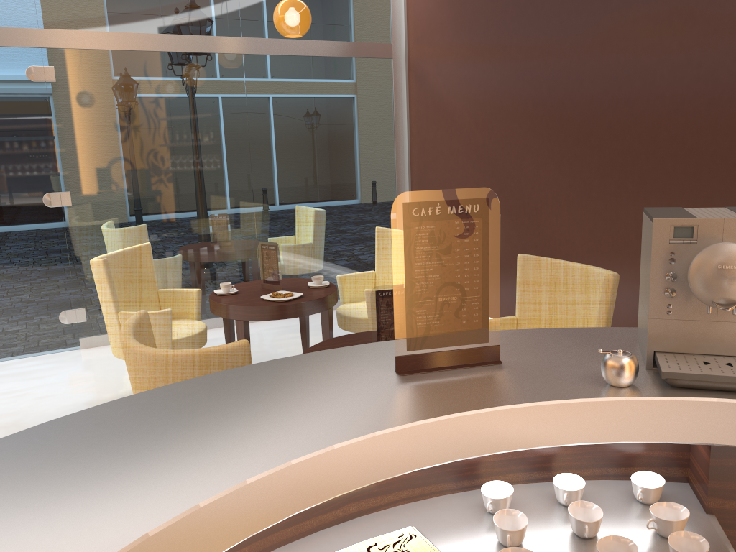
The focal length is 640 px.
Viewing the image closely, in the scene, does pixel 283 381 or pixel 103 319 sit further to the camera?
pixel 103 319

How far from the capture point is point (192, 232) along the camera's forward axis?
5.82 meters

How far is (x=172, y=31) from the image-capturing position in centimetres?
547

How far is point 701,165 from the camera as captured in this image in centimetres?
341

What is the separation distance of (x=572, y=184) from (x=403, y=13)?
2.89 meters

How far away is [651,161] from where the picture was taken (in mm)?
3786

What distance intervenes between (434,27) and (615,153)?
2.59 metres

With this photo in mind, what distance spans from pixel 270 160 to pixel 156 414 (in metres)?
4.97

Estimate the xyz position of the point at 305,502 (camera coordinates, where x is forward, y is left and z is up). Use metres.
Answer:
(1.10, 0.11, -0.39)

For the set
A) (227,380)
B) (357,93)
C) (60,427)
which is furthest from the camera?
(357,93)

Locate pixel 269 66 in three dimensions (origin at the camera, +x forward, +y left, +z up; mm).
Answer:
(5893, 914, 1937)

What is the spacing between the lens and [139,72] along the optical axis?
541 centimetres

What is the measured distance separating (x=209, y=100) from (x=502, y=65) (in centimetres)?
257

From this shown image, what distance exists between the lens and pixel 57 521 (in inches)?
36.1

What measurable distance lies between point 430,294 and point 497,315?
18cm

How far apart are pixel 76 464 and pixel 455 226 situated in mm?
890

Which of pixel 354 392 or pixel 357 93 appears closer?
pixel 354 392

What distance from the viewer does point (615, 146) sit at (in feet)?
13.4

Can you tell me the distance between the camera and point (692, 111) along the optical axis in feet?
11.3

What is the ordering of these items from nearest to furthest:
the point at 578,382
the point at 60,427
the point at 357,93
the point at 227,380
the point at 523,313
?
the point at 60,427 < the point at 578,382 < the point at 227,380 < the point at 523,313 < the point at 357,93

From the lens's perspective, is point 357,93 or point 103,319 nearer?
point 103,319

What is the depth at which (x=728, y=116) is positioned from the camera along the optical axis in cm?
321

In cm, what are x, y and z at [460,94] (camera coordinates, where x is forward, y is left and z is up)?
(569, -82, 162)
